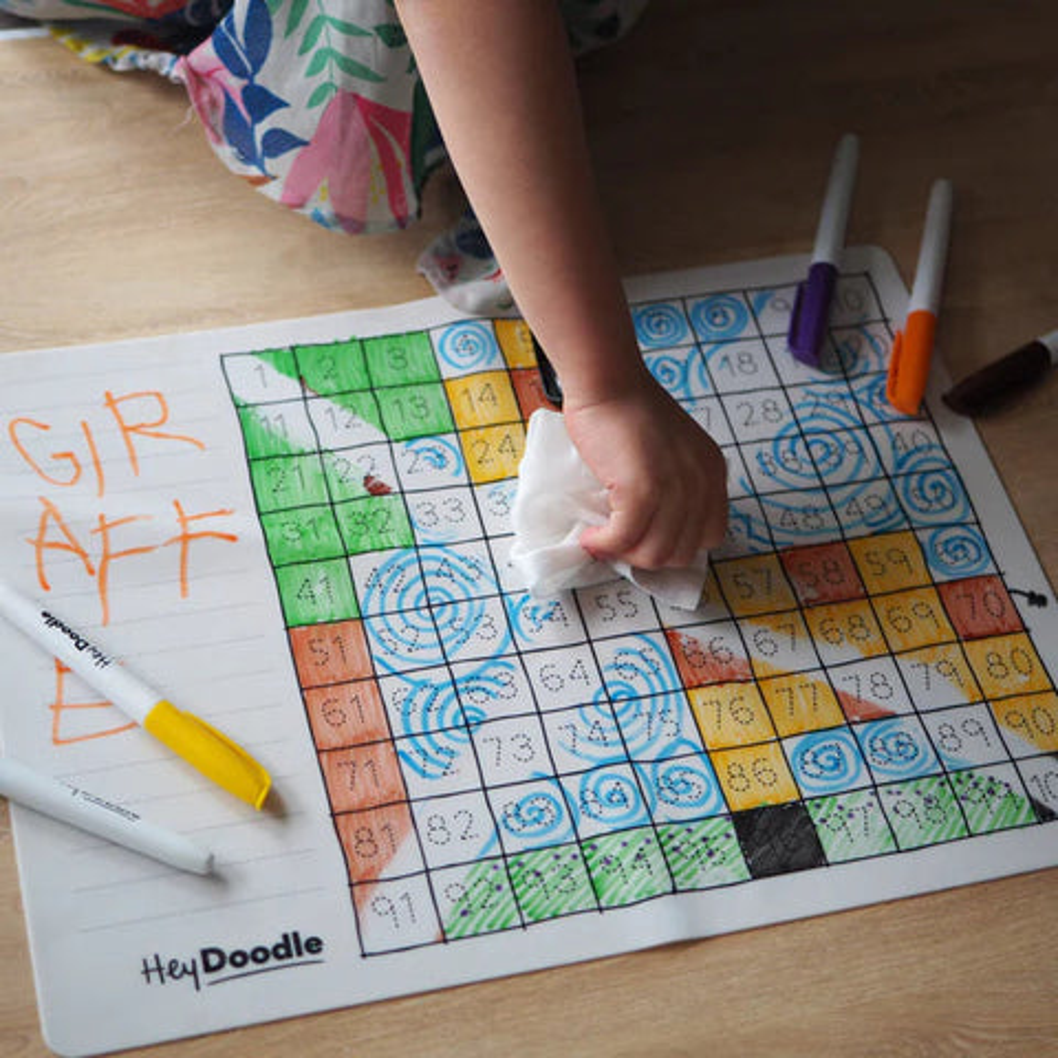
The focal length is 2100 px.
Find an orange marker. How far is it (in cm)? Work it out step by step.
Location: (922, 307)
Edge pixels: (902, 411), (946, 181)
Size in pixels = √((946 − 902)² + (411 − 181)²) = 234 px
Actual size ≈ 10.9 cm
Distance from the camera = focal length × actual size / size in pixels = 2100 × 10.9 / 234 = 97.8 cm
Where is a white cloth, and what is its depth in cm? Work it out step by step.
Location: (567, 516)
Edge pixels: (521, 466), (682, 609)
Size in pixels = √((682 − 521)² + (609 − 466)²) = 215 px
Actual size ≈ 9.1 cm
Distance from the camera = focal length × actual size / size in pixels = 2100 × 9.1 / 215 = 88.9 cm
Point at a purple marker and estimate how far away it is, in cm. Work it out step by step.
Location: (825, 258)
Edge pixels: (803, 362), (851, 135)
Size in pixels = √((851 − 803)² + (362 − 135)²) = 232 px
Actual size ≈ 10.9 cm
Distance from the camera = focal length × actual size / size in pixels = 2100 × 10.9 / 232 = 98.7 cm
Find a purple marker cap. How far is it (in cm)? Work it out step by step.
Location: (812, 314)
Edge pixels: (803, 362), (823, 261)
Size in pixels = √((823 − 803)² + (362 − 261)²) = 103 px
Actual size ≈ 4.8 cm
Distance from the camera = focal length × actual size / size in pixels = 2100 × 4.8 / 103 = 97.9 cm
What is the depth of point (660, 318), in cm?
97.9
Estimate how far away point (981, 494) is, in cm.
94.6
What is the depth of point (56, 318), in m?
0.93
